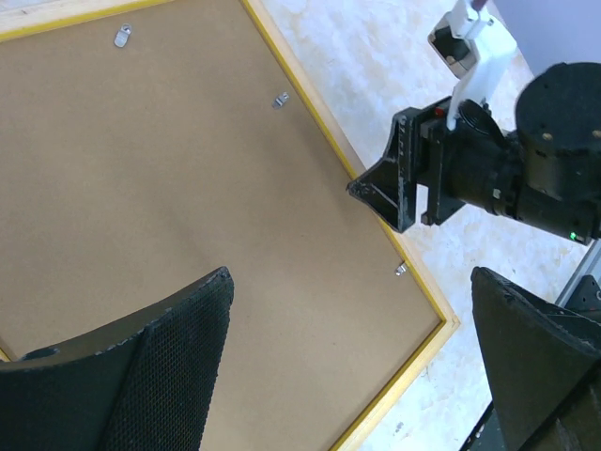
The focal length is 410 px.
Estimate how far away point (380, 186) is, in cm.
35.6
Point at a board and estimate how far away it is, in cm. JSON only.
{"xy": [136, 178], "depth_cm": 32.3}
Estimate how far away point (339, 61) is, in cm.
45.9
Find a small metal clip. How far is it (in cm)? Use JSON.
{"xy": [122, 35], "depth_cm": 33.9}
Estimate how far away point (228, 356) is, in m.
0.332
